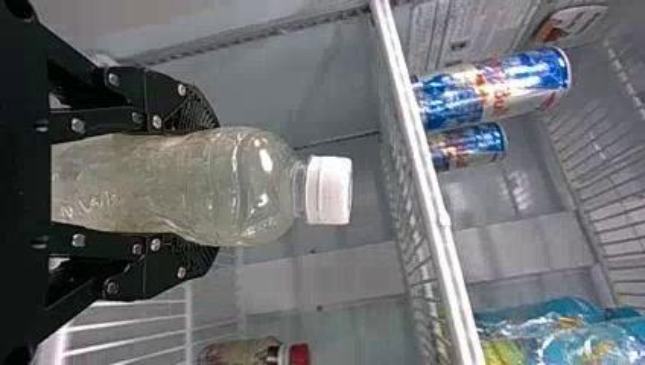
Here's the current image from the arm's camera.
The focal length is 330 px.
The bottle at (228,186) lies at roughly 0.130 meters from the camera.
Between the spot at pixel (203,17) and the spot at pixel (443,295), the more distant from the lens is the spot at pixel (203,17).
The camera sees the spot at pixel (521,336) at a depth of 0.234 meters.
Looking at the spot at pixel (127,98) and the spot at pixel (25,40), the one further back is the spot at pixel (127,98).
Of the spot at pixel (362,345) and the spot at pixel (600,99), the camera is closer to the spot at pixel (600,99).
Measured in 3D, the distance from the spot at pixel (521,336) to the bottle at (228,186) is 0.232 meters.
